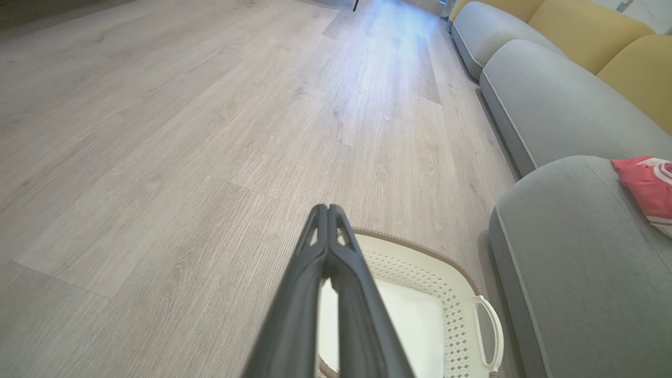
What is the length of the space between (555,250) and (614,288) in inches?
4.61

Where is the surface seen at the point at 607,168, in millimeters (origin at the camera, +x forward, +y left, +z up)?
(500, -566, 23)

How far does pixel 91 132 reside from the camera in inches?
24.42

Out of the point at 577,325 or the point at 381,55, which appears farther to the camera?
the point at 381,55

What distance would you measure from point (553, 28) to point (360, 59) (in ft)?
5.70

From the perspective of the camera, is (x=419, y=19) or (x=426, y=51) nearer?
(x=426, y=51)

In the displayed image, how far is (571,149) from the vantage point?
0.80 meters

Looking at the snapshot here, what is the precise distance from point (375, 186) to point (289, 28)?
45.28 inches

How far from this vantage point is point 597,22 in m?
1.52

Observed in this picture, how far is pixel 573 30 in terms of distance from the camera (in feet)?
5.62

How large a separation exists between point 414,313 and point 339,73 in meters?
1.07

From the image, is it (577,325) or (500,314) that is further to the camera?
(500,314)

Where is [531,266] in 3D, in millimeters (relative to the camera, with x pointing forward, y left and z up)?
(520, -412, -181)

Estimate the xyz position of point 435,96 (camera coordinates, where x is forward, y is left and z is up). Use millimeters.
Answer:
(1385, -553, 456)

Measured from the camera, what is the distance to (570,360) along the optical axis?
388 mm

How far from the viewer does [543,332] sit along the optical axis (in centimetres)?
44.9

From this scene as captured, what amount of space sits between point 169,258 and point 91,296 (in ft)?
0.41

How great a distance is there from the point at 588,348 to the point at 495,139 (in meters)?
1.06

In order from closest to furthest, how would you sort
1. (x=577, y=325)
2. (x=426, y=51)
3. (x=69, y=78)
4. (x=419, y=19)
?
(x=577, y=325) → (x=69, y=78) → (x=426, y=51) → (x=419, y=19)

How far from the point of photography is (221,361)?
0.40m

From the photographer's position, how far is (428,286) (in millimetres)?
505

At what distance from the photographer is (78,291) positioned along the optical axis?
405mm

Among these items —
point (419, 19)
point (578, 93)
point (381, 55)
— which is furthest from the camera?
point (419, 19)
